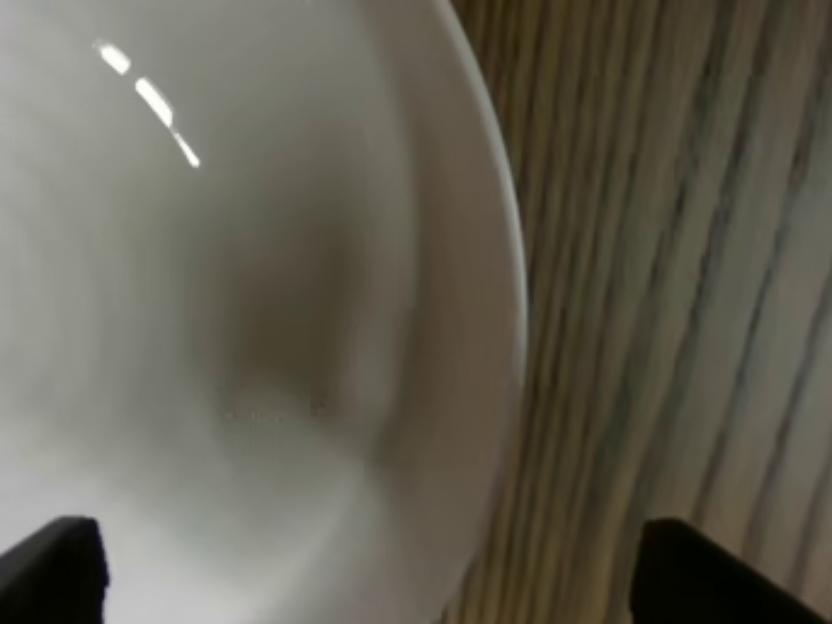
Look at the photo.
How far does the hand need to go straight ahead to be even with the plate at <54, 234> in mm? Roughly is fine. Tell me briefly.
41 mm more.

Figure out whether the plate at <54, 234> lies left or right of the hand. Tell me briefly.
From what I can see, left.

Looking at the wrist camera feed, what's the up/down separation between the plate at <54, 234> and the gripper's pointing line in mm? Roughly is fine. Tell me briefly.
Roughly 27 mm up.

